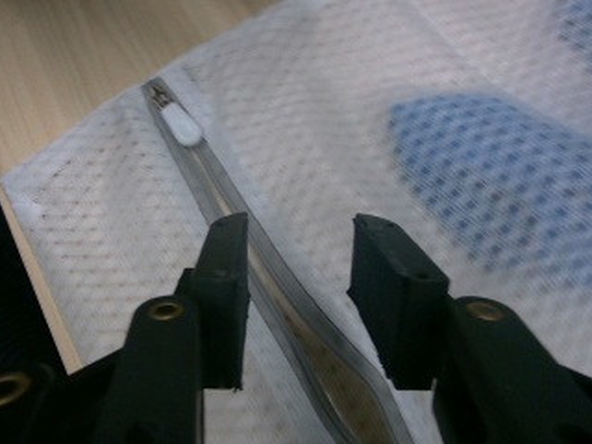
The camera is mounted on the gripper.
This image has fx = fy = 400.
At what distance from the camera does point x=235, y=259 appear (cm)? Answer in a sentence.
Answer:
Along the camera's viewing axis, point x=235, y=259 is 8.1cm out.
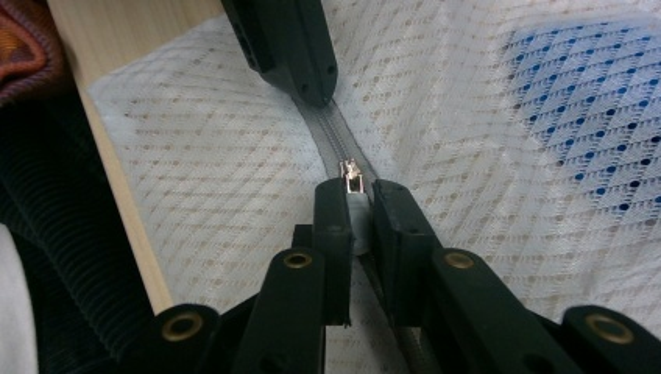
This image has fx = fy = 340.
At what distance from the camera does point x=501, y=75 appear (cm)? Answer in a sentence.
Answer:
Along the camera's viewing axis, point x=501, y=75 is 12.1cm out.
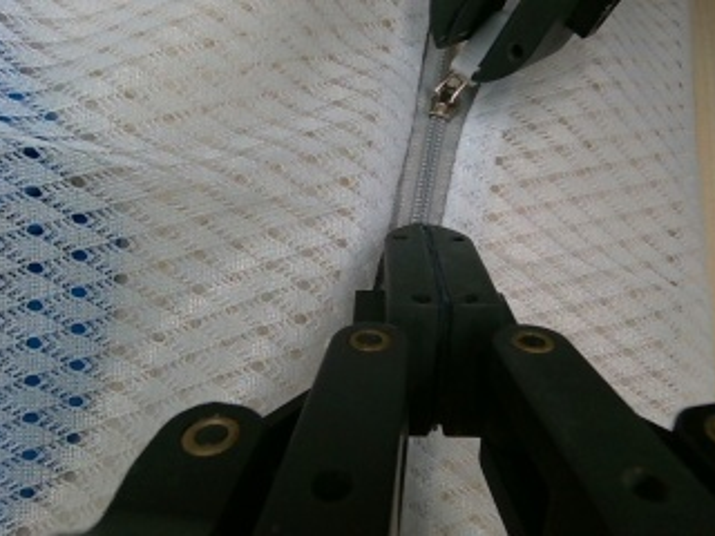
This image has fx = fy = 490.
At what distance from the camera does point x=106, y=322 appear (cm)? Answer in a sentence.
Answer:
Along the camera's viewing axis, point x=106, y=322 is 9.9cm out.
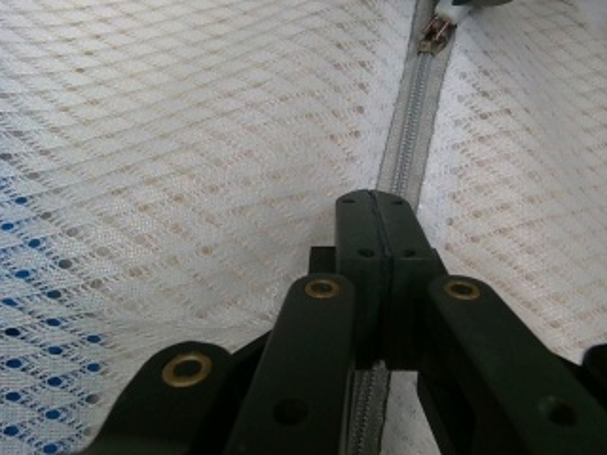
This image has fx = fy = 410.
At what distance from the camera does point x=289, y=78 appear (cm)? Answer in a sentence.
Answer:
Along the camera's viewing axis, point x=289, y=78 is 12.8cm out.
